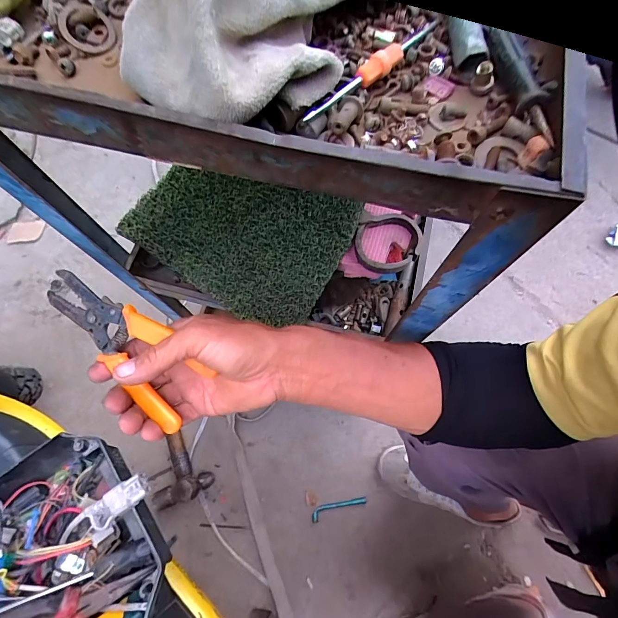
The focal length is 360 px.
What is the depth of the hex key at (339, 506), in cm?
74.6
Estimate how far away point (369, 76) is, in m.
0.217
